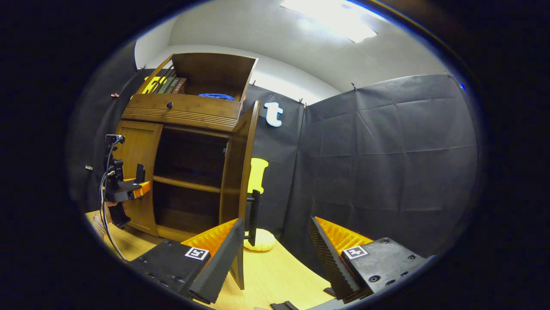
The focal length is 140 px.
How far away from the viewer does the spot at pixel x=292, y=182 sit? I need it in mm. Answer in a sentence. I'd say 1275 mm.
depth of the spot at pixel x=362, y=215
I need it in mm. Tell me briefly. 625 mm or so.
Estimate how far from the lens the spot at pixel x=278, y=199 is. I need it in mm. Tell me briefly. Depth: 1217 mm.
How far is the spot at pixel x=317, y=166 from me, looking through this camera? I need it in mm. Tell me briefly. Around 1067 mm.
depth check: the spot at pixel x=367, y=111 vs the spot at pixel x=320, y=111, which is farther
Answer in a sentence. It would be the spot at pixel x=320, y=111.
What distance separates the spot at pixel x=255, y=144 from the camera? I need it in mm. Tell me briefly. 1173 mm, roughly.
